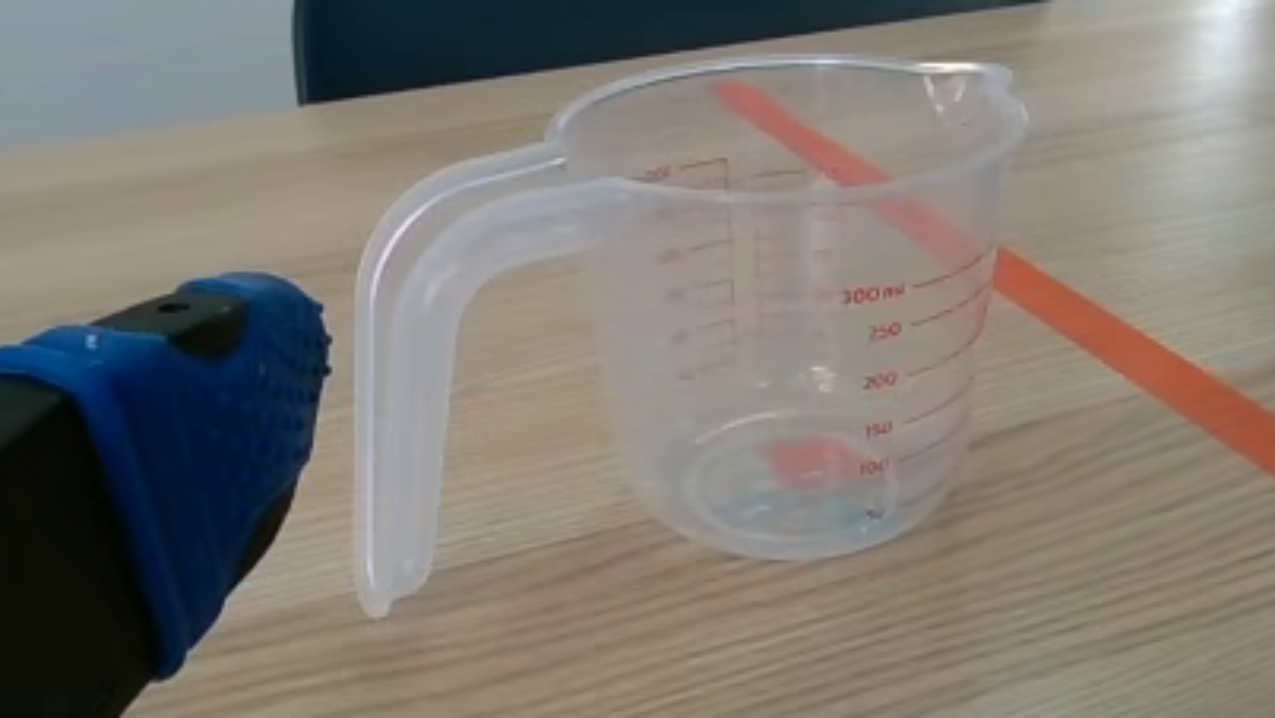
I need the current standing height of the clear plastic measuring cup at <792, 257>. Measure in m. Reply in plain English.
In this pose, the height of the clear plastic measuring cup at <792, 257> is 0.087 m.
